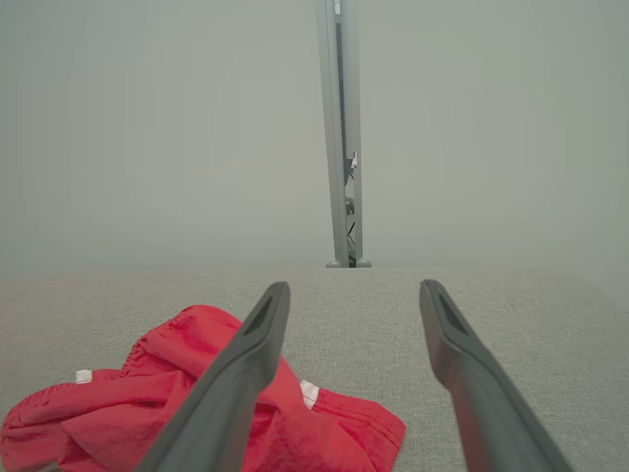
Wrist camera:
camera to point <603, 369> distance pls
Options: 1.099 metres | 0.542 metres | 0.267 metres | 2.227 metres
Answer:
0.267 metres
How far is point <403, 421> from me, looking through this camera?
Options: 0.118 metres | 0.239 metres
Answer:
0.239 metres
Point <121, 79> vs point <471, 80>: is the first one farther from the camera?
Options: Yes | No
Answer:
Yes
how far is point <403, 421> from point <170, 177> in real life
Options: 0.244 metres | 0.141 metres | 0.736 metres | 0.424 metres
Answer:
0.736 metres
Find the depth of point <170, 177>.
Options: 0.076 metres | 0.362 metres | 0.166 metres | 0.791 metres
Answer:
0.791 metres
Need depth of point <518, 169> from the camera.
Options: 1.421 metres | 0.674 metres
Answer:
0.674 metres
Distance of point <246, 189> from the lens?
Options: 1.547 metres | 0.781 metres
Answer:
0.781 metres
